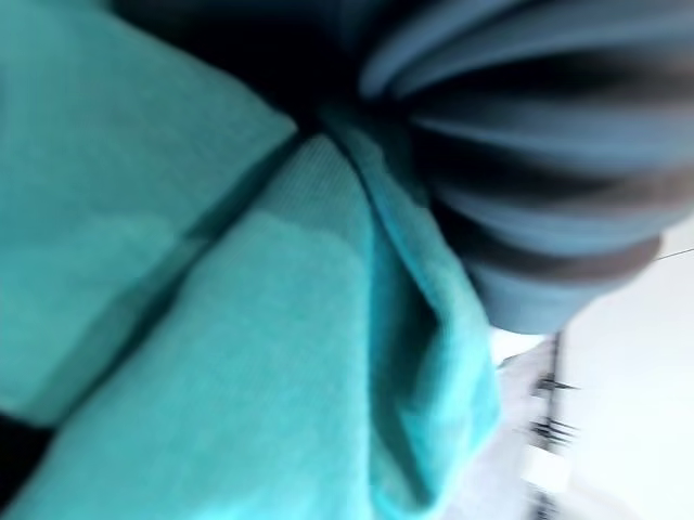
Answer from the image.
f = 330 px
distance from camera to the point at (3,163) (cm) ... 5
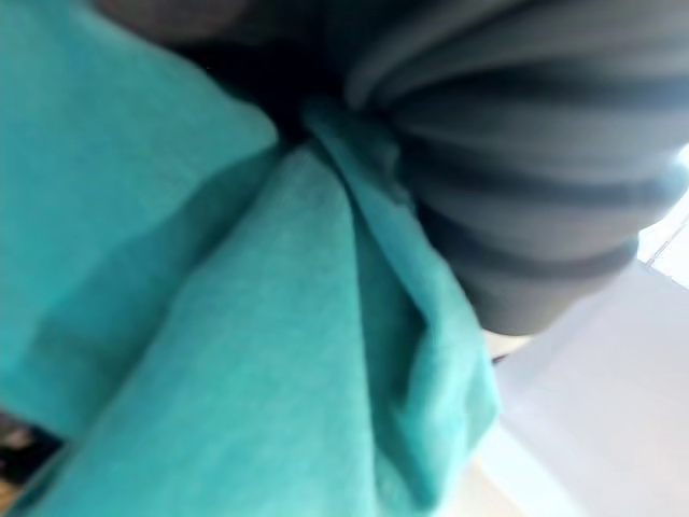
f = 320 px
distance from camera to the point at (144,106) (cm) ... 7
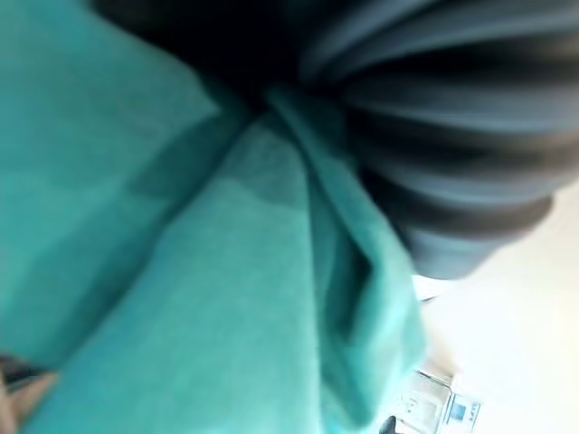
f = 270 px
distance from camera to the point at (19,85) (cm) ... 6
